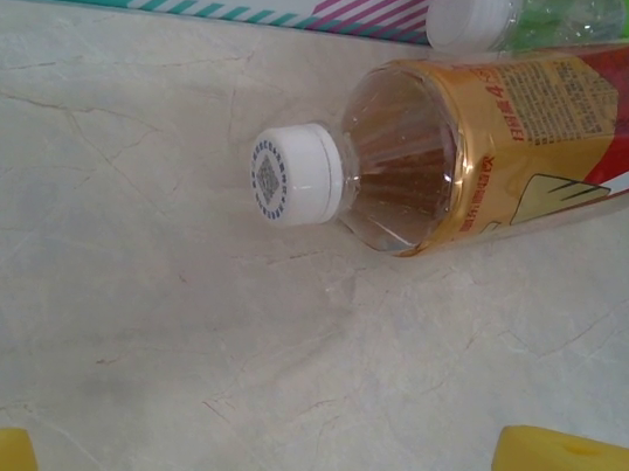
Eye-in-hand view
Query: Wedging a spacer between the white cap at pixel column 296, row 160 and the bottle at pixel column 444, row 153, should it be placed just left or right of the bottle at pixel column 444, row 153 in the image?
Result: left
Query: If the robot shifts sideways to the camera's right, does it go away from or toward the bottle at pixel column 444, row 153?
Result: toward
